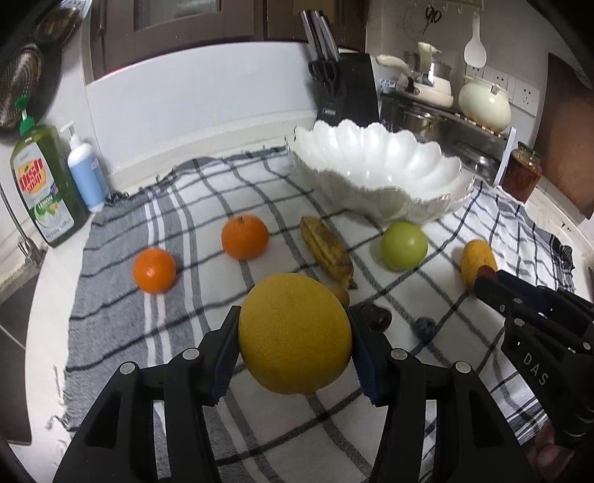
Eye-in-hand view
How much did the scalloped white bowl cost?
The photo can't tell me what the bowl cost.
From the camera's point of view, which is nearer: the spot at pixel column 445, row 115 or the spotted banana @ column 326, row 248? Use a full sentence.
Of the spot at pixel column 445, row 115 and the spotted banana @ column 326, row 248, the one in front from the camera's view is the spotted banana @ column 326, row 248.
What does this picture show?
A robot gripper holds a round yellow fruit above a checked cloth on a kitchen counter, with other fruit and a bowl nearby.
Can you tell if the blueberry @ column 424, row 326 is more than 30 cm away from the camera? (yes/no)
No
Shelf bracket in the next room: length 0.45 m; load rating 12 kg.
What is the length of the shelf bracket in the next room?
The shelf bracket is 0.45 m long.
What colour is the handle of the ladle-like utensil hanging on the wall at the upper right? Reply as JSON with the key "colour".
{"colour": "white"}
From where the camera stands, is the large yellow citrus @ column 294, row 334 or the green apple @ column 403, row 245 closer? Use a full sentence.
Between the large yellow citrus @ column 294, row 334 and the green apple @ column 403, row 245, the one that comes first in depth is the large yellow citrus.
